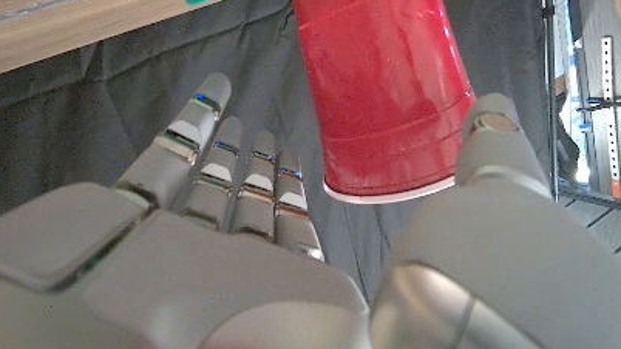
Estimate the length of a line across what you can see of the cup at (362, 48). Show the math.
True size ≈ 7.1 cm
Opposite edges: (303, 59), (452, 32)
Size in pixels = √((452 - 303)² + (59 - 32)²) = 151 px
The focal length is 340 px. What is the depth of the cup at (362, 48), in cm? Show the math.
Distance = focal length × true size / size in pixels = 340 × 7.1 / 151 = 16.0 cm
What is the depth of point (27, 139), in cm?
58.5
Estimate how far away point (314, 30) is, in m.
0.167
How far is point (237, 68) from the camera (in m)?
0.697
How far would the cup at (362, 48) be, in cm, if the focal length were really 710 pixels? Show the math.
Distance = focal length × true size / size in pixels = 710 × 7.1 / 151 = 33.4 cm
